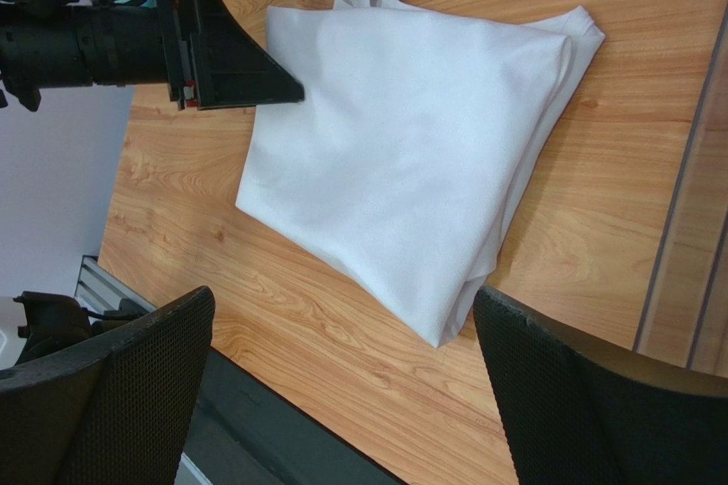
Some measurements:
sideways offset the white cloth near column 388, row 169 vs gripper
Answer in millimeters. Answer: 28 mm to the right
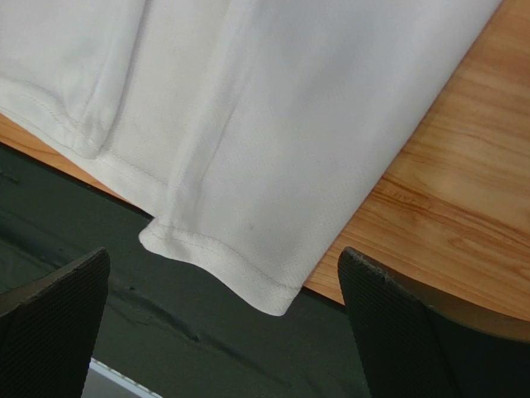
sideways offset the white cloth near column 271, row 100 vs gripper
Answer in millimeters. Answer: 20 mm to the right
